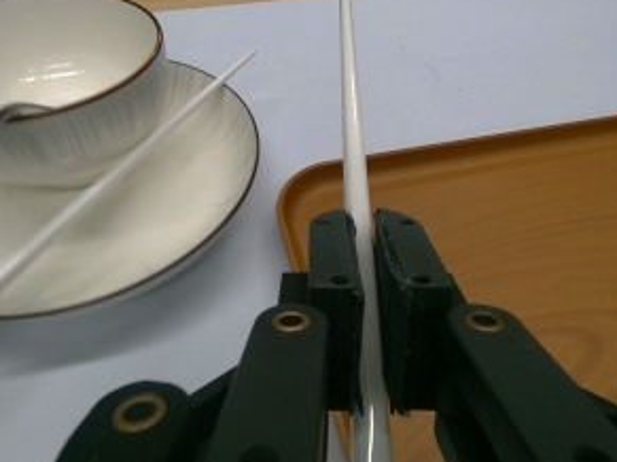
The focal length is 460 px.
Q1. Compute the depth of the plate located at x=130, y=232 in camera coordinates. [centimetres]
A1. 22.4 centimetres.

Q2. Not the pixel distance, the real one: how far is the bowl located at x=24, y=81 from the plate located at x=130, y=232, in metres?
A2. 0.104 metres.

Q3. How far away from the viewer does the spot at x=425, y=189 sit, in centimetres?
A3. 25.3 centimetres.

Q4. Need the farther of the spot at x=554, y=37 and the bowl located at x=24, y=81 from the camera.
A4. The spot at x=554, y=37.

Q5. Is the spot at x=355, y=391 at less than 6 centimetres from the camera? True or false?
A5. False.

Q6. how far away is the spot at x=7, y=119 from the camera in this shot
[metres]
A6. 0.169 metres.

